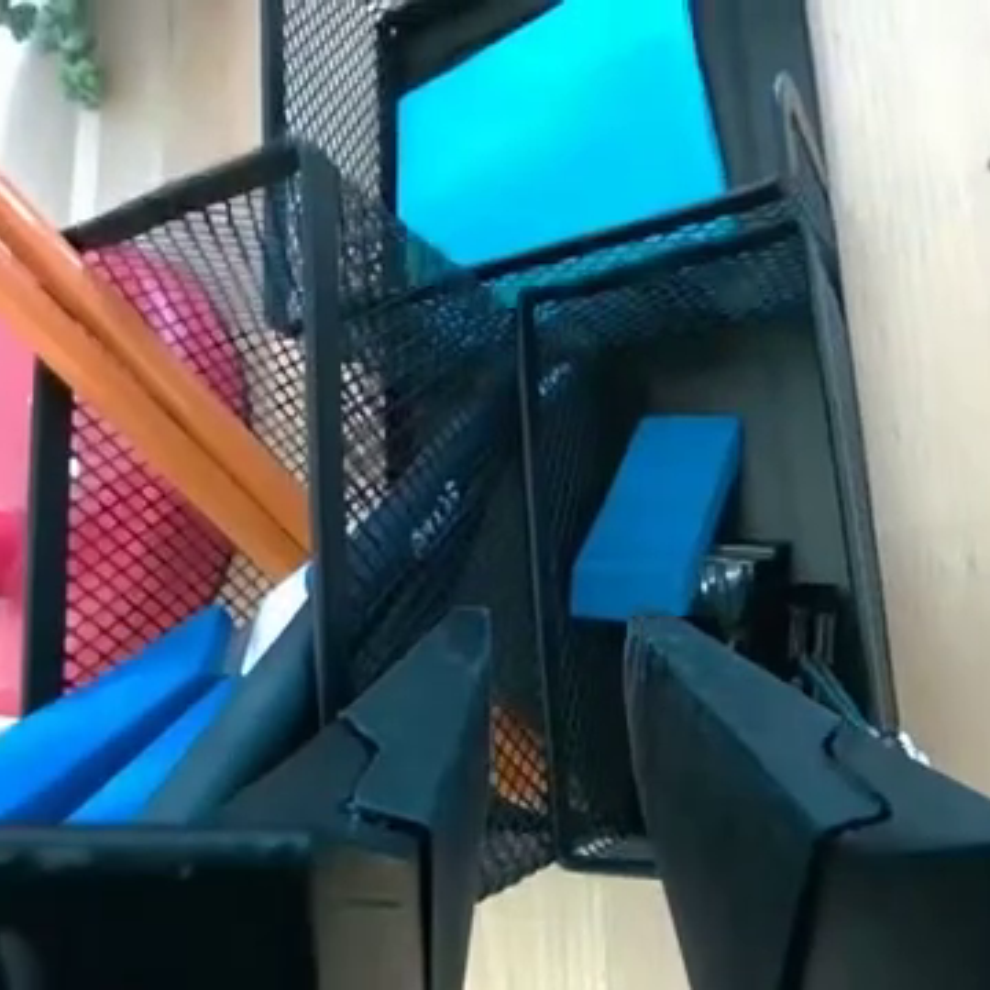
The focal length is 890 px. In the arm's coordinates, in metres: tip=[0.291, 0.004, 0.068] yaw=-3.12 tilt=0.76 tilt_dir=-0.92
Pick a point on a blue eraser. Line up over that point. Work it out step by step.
Blue eraser: pixel (653, 515)
Going straight down, the gripper lands at: (706, 680)
Gap right in the image ~ -0.001 m
Gap up in the image ~ 0.029 m
Image right, in the arm's axes = (cos(yaw), sin(yaw)) = (cos(-3.12), sin(-3.12)) = (-1.000, -0.022)
Image up, in the arm's axes = (-sin(yaw), cos(yaw)) = (0.022, -1.000)
Move = gap right * image right + gap up * image up = -0.001 * (-1.000, -0.022) + 0.029 * (0.022, -1.000) = (0.002, -0.029) m
New position = tip + move = (0.291, 0.004) + (0.002, -0.029) = (0.293, -0.025) m
Distance to move = sqrt(0.002**2 + (-0.029)**2) = 0.029 m
Already lined up (within 0.02 m)? 0.029 >= 0.02, so no
